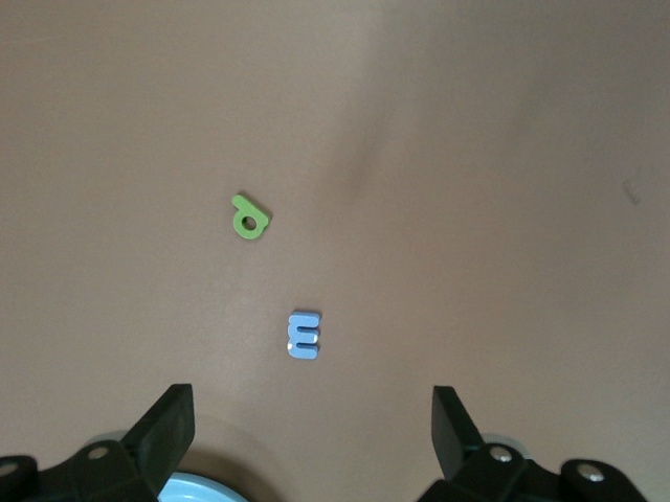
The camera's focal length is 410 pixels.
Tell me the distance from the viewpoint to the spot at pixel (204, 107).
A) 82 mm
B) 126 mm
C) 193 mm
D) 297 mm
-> D
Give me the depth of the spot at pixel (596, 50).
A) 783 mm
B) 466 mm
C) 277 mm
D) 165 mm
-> C
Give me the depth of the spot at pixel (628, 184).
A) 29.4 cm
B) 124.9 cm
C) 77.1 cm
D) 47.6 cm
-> A
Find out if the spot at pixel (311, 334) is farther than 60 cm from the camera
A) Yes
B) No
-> B
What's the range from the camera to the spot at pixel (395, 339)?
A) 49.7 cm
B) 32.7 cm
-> B
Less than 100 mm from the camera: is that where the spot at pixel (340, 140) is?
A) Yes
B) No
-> B
